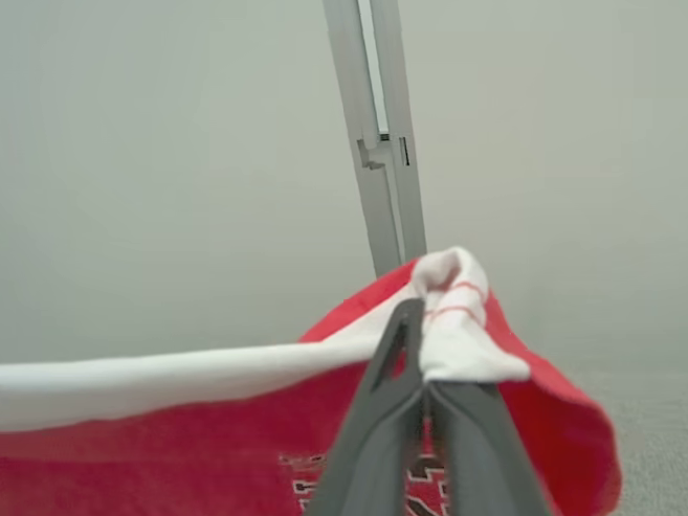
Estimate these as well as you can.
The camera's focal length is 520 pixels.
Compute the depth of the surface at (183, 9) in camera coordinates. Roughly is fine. 26 in
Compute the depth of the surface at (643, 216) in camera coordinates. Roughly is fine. 23 in
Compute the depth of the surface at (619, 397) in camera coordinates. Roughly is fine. 14 in
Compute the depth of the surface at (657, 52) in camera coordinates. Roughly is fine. 20 in
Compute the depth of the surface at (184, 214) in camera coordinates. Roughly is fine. 31 in
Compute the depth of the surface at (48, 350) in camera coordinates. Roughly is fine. 40 in
